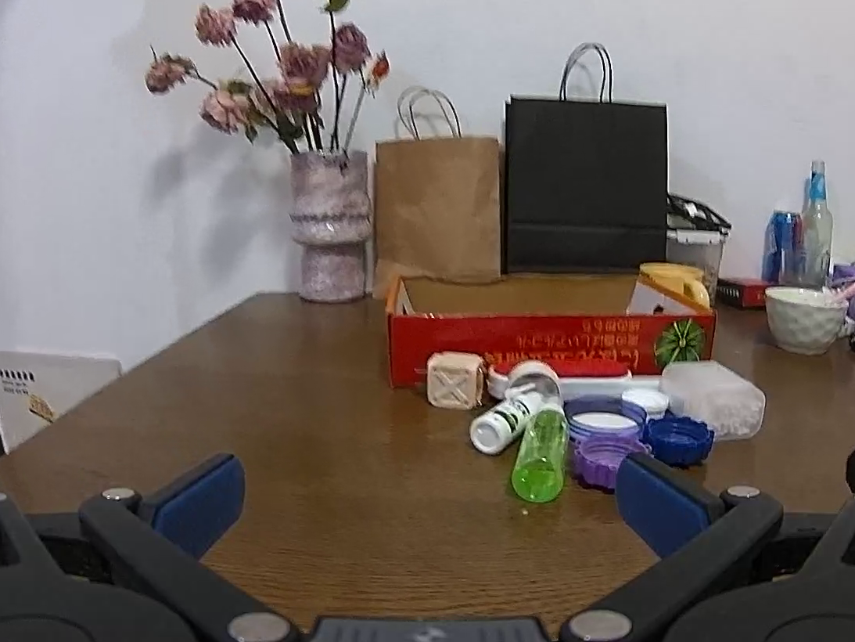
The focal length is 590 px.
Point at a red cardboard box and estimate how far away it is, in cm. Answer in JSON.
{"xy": [511, 319], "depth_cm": 52.7}
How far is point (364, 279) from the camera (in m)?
0.95
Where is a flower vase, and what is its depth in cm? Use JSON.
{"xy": [328, 182], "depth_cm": 86.3}
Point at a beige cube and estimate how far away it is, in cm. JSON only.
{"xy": [454, 376], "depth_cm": 48.7}
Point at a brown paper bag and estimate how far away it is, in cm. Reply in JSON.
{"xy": [436, 189], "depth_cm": 91.6}
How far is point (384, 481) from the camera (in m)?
0.38
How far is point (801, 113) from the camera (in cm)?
88.8
